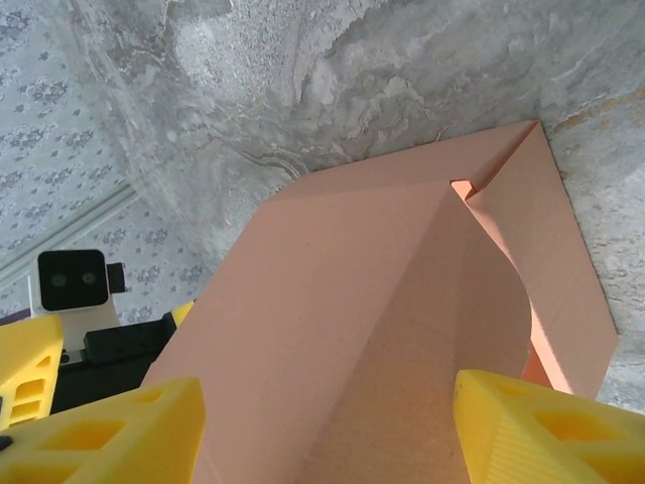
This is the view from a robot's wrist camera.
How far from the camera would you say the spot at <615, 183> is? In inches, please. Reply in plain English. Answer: I'd estimate 4.7 inches.
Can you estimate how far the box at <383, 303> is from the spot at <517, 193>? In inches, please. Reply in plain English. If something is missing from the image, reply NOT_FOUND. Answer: Best guess: 2.1 inches.
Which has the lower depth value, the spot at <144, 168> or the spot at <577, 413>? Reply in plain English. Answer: The spot at <577, 413> is closer to the camera.
